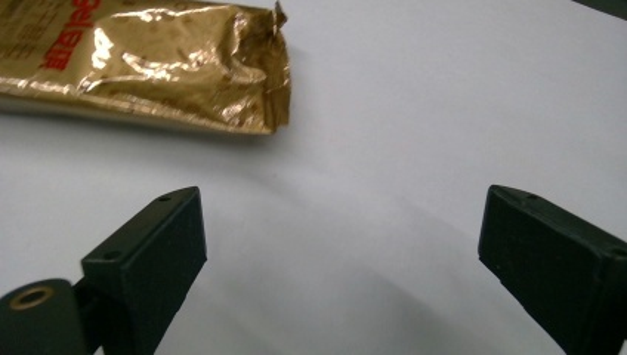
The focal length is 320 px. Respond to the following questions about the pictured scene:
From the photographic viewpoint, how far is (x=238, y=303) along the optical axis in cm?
11.6

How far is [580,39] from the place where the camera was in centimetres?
27.6

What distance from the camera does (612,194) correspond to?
17.5 centimetres

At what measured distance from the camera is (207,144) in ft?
0.501

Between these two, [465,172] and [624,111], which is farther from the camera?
[624,111]

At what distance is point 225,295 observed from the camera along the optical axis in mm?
117

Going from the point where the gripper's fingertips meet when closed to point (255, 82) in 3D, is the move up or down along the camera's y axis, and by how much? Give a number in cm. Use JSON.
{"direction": "up", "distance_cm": 5.1}

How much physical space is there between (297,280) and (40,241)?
0.096 meters

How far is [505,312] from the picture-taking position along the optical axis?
0.130 m

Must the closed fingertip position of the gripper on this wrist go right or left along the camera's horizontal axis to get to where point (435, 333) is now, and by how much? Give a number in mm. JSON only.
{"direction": "right", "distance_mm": 38}

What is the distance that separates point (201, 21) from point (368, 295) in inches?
5.55

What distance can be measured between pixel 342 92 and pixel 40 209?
152mm

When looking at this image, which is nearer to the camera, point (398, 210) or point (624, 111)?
point (398, 210)

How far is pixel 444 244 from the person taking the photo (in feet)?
0.470

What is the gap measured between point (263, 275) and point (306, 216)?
3.1 centimetres

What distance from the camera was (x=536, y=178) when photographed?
174 mm

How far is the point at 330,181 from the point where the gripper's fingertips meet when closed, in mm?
40

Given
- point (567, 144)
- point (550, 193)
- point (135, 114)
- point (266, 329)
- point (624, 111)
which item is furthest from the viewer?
point (624, 111)

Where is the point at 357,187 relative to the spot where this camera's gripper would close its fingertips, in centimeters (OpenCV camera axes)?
(1.2, -0.4, 4.1)

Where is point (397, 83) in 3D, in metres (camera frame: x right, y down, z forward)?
(0.053, -0.059, 0.201)

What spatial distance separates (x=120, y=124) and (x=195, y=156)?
0.040 meters

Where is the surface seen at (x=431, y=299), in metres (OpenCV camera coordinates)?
(0.048, 0.049, 0.128)

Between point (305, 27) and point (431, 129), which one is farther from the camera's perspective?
point (305, 27)

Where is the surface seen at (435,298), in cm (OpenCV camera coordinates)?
(5.0, 4.8, 12.9)

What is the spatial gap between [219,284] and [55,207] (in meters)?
0.072

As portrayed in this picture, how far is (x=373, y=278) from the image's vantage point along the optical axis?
0.424 ft

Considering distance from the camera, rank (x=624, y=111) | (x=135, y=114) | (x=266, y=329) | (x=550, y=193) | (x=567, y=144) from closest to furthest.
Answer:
(x=266, y=329) < (x=135, y=114) < (x=550, y=193) < (x=567, y=144) < (x=624, y=111)
